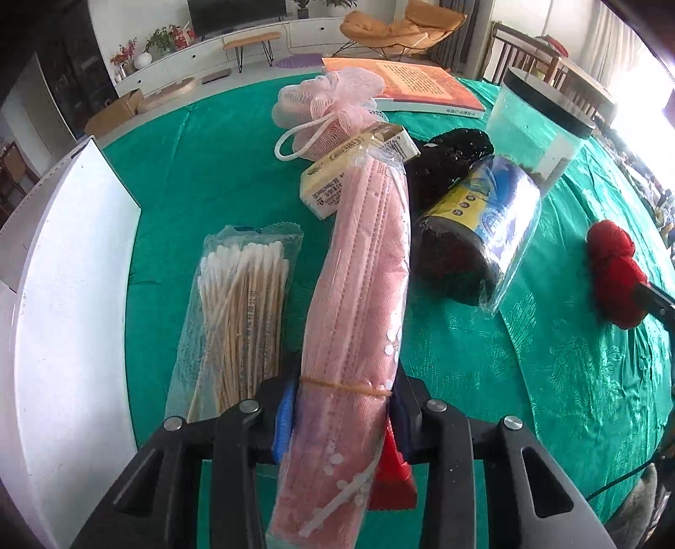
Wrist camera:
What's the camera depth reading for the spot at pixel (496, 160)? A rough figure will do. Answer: 6 inches
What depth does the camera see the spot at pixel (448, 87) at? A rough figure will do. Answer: 10 inches
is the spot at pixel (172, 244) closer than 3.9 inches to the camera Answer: no
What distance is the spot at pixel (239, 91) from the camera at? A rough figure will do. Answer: 11 inches
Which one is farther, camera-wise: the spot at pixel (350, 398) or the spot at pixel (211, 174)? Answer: the spot at pixel (211, 174)
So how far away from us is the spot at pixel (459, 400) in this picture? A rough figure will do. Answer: 5 inches
